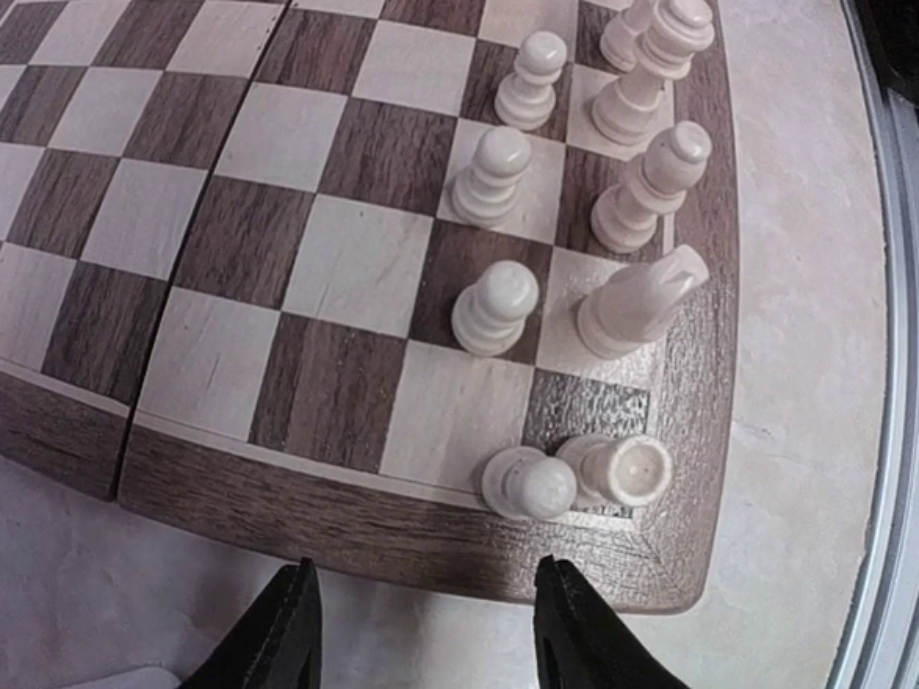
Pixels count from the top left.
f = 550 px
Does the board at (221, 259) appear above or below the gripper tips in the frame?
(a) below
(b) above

b

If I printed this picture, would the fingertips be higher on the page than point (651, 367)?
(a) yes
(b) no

b

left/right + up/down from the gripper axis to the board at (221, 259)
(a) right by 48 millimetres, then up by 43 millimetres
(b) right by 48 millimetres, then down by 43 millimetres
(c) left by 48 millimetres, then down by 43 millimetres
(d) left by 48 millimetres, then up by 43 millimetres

d

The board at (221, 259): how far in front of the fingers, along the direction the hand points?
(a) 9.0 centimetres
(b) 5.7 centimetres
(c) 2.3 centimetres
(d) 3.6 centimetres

b

